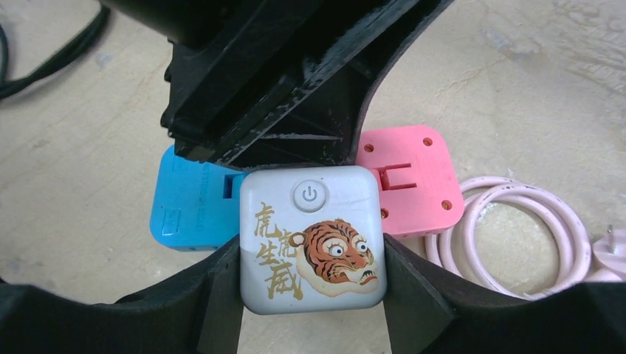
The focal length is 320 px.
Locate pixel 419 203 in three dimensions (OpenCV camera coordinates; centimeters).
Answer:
(5.4, 1.2, 17.2)

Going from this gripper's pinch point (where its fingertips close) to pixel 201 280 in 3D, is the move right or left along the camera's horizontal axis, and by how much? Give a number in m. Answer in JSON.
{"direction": "left", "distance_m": 0.031}

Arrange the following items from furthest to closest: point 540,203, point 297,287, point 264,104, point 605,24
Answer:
point 605,24 → point 540,203 → point 297,287 → point 264,104

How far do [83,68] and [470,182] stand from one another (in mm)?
330

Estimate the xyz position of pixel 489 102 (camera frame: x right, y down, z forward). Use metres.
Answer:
(0.125, -0.058, 0.234)

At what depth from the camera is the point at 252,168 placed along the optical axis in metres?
0.13

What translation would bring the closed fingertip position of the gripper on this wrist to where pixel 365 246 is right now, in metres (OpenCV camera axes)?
(0.019, -0.002, -0.027)

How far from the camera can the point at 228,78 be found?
8.4cm

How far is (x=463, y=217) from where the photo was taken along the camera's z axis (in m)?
0.21

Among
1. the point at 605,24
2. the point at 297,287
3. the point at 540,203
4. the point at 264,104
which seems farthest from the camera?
the point at 605,24

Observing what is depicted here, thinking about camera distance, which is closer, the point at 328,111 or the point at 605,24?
the point at 328,111

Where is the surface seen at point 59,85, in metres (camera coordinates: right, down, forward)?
(-0.225, -0.083, 0.274)

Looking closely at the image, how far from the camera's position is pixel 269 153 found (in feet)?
0.43

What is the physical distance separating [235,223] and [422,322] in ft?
0.35

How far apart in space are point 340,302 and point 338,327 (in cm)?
10.2

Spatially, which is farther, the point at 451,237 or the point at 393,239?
the point at 451,237

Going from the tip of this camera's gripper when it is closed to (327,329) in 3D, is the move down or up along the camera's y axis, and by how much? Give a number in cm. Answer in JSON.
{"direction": "down", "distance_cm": 6.9}

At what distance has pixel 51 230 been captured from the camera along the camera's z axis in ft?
0.79

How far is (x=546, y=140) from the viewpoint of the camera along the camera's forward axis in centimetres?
22.3

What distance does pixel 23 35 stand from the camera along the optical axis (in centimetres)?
29.2

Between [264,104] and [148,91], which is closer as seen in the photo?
[264,104]

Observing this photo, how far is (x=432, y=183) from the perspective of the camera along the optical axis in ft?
0.58

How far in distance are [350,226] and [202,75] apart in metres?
0.07

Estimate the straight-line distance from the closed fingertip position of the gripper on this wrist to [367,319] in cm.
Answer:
9.1

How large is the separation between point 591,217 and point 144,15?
0.868 ft

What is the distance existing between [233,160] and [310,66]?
1.97 inches

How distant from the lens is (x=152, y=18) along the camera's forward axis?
0.08 meters
